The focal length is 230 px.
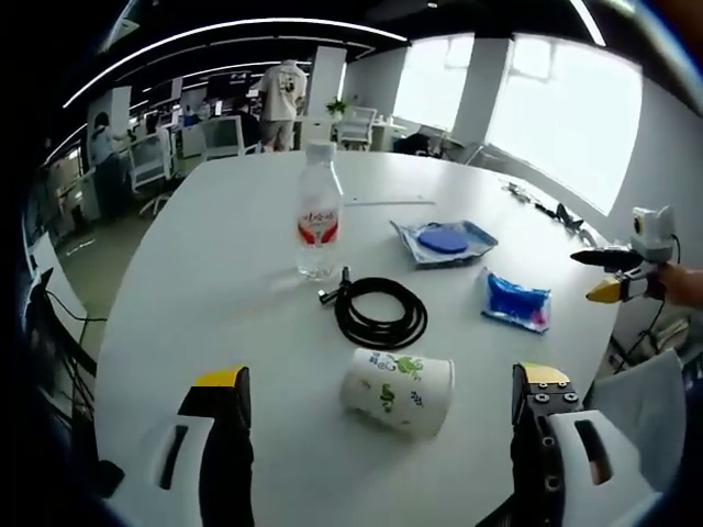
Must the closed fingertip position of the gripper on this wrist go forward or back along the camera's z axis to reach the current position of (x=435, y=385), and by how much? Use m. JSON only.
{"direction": "forward", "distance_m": 0.033}

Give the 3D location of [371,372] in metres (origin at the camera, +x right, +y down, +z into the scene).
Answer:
(-0.002, 0.078, 0.167)

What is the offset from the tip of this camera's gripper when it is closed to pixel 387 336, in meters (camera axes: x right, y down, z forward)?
(0.017, 0.023, 0.128)

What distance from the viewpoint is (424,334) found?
0.271 m

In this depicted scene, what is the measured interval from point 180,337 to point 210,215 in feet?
1.010

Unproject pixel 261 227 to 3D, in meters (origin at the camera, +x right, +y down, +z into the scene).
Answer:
(-0.207, -0.079, 0.387)

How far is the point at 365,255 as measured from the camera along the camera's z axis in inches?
14.64

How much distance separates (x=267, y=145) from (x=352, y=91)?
4.010 meters

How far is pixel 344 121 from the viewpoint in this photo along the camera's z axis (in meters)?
2.704

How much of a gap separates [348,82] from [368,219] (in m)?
6.122

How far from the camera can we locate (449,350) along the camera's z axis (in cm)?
25.6

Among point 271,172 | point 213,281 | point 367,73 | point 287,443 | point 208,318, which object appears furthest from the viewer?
point 367,73

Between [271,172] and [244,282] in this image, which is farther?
[271,172]

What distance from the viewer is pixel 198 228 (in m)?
0.356

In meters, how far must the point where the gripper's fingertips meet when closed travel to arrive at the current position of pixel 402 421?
0.073

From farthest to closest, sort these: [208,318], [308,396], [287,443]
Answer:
[208,318]
[308,396]
[287,443]

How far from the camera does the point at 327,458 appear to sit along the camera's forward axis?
5.77 inches

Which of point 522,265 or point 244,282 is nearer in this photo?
point 244,282

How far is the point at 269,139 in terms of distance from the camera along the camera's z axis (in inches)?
83.10

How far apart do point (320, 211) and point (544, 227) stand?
86.3 cm

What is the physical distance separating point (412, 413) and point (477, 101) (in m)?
3.364

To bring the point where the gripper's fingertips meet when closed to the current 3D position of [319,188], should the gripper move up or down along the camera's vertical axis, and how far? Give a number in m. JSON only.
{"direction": "up", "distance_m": 0.137}

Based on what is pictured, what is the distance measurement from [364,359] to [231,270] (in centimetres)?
24.3

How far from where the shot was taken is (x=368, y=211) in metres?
0.499

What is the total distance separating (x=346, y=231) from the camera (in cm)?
42.0

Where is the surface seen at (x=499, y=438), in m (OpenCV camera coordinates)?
(0.131, 0.176, 0.170)

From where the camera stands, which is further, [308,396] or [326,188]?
[326,188]
